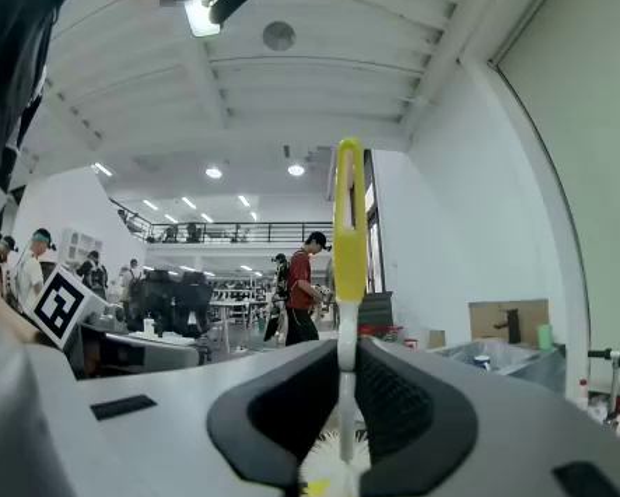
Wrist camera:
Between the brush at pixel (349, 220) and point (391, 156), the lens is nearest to the brush at pixel (349, 220).
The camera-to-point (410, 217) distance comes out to 2.1 m.
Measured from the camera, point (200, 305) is 2.7 m away.
